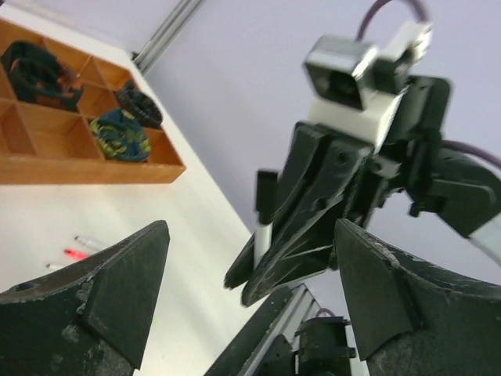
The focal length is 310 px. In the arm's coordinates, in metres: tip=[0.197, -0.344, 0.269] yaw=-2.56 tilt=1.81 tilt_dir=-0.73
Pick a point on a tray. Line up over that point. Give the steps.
Tray: at (49, 146)
Where the gripper would land: below the picture
Error right in the picture: about -0.145 m
Error up in the picture: about 0.270 m
Picture right, in the arm's axes = (cos(yaw), sin(yaw)) = (cos(-2.56), sin(-2.56)) = (-0.836, -0.549)
Picture up, in the arm's axes = (-sin(yaw), cos(yaw)) = (0.549, -0.836)
Move = error right * picture right + error up * picture up = -0.145 * (-0.836, -0.549) + 0.270 * (0.549, -0.836) = (0.269, -0.146) m
New position = tip + move = (0.197, -0.344) + (0.269, -0.146) = (0.466, -0.490) m
Length of the move = sqrt(0.269^2 + (-0.146)^2) = 0.306 m
Already lined up (within 0.02 m)? 0.306 >= 0.02, so no
